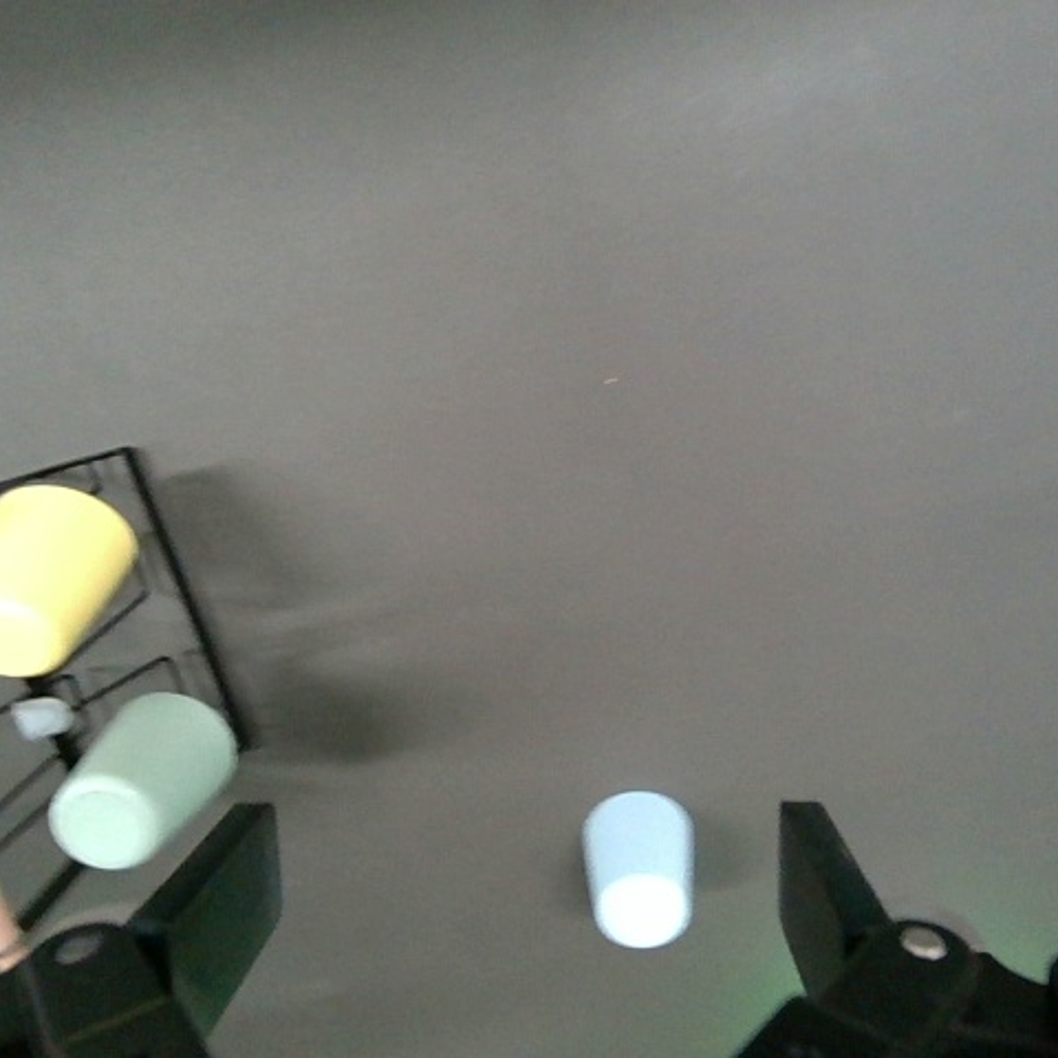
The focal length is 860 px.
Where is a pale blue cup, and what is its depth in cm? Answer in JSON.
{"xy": [640, 867], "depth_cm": 54.4}
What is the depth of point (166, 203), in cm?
50.7
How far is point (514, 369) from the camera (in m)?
0.53
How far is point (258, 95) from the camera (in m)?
0.49
